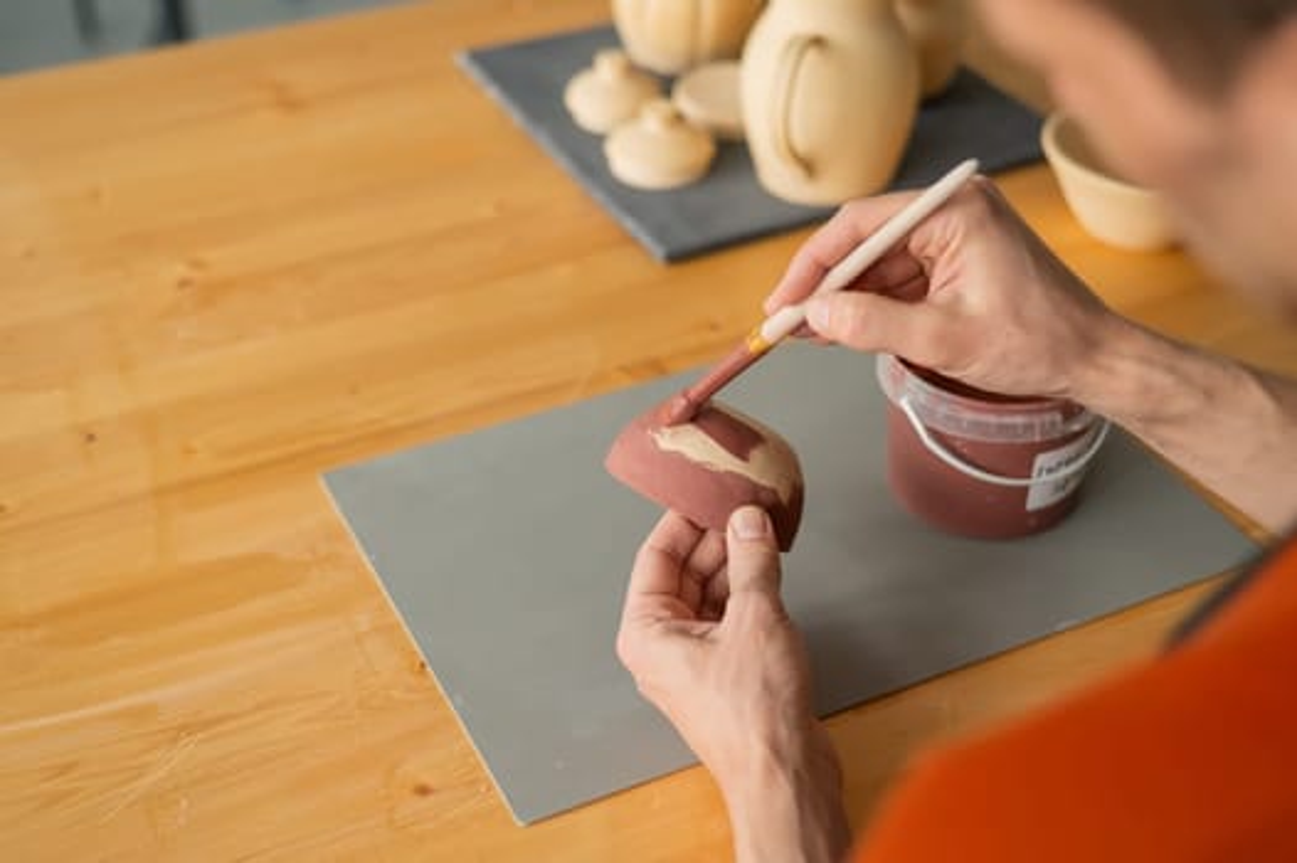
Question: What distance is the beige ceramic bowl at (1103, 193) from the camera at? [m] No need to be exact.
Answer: Approximately 1.5m.

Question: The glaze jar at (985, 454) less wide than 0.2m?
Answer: Yes.

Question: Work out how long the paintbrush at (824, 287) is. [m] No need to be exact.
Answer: About 0.2m.

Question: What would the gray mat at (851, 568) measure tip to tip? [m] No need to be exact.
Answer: Around 0.4m, longest side.

